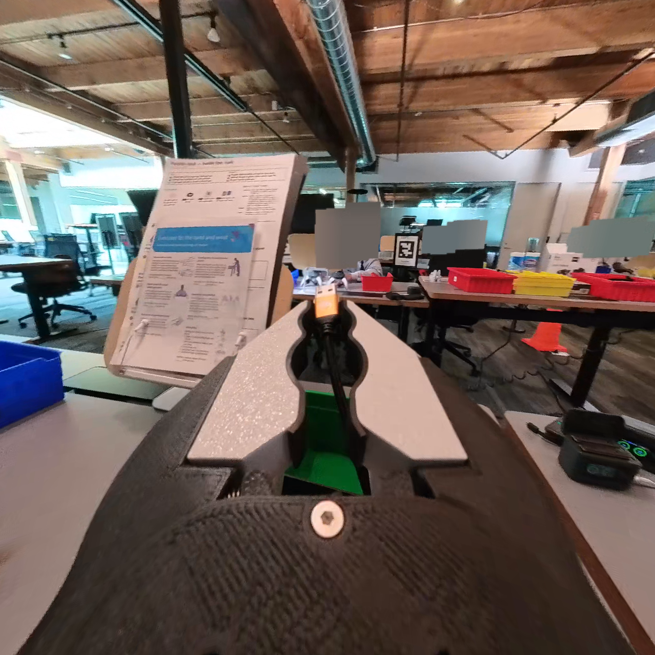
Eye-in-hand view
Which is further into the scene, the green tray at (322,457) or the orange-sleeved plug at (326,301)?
the green tray
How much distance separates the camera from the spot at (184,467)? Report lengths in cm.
~6.2 centimetres
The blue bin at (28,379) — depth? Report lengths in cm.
~49.9 centimetres
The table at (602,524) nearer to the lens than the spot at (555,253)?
yep
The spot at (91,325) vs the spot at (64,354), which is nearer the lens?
the spot at (64,354)
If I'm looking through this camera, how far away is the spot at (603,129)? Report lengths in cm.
~425.0 centimetres
